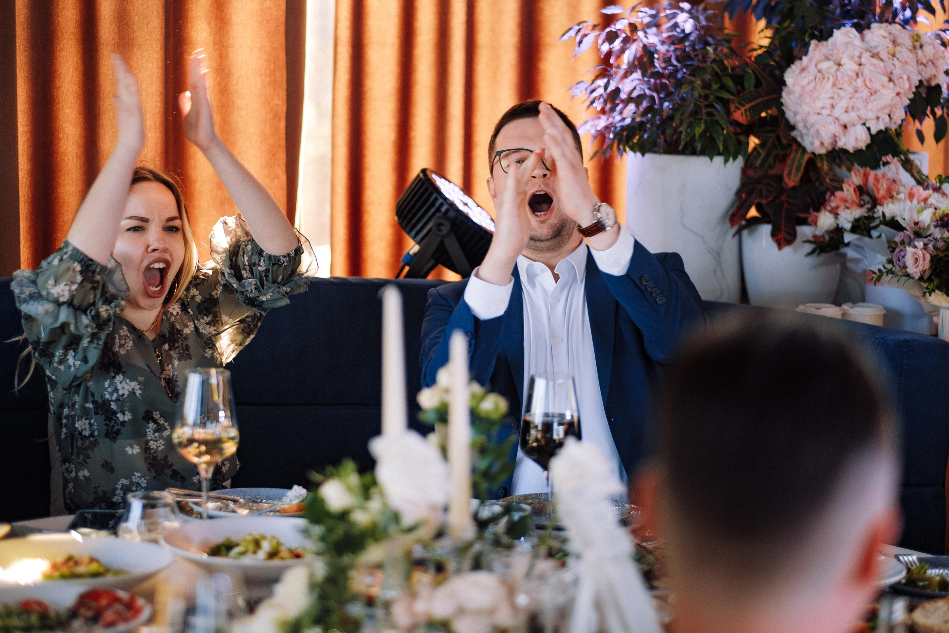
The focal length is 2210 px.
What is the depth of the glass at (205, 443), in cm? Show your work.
Edges: (205, 368), (205, 518)
True size ≈ 20.2 cm
Size in pixels = 518 − 368 = 150 px
Depth = focal length × true size ÷ size in pixels = 2210 × 20.2 ÷ 150 = 297.6 cm
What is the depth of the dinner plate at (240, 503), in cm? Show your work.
Edges: (188, 501), (304, 499)
True size ≈ 16.4 cm
Size in pixels = √((304 − 188)² + (501 − 499)²) = 116 px
Depth = focal length × true size ÷ size in pixels = 2210 × 16.4 ÷ 116 = 312.4 cm
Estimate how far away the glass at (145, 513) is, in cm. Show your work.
Edges: (120, 522), (180, 522)
True size ≈ 7.8 cm
Size in pixels = 180 − 120 = 60 px
Depth = focal length × true size ÷ size in pixels = 2210 × 7.8 ÷ 60 = 287.3 cm
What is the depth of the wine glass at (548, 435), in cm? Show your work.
Edges: (564, 374), (550, 521)
True size ≈ 20.1 cm
Size in pixels = √((564 − 550)² + (521 − 374)²) = 148 px
Depth = focal length × true size ÷ size in pixels = 2210 × 20.1 ÷ 148 = 300.1 cm
